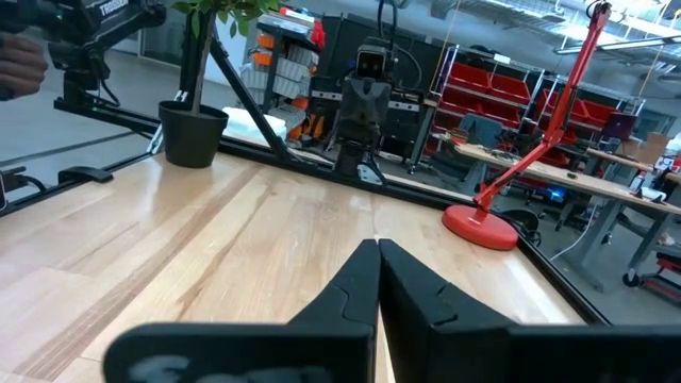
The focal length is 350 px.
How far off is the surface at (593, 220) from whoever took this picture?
295.5 cm
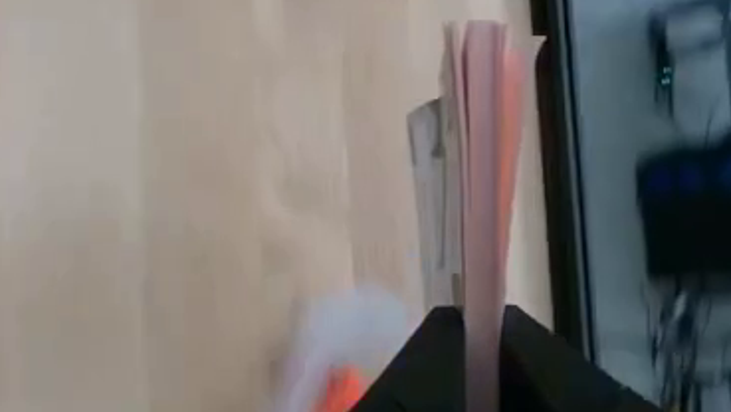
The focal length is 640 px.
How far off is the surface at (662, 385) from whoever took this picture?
231.8 cm
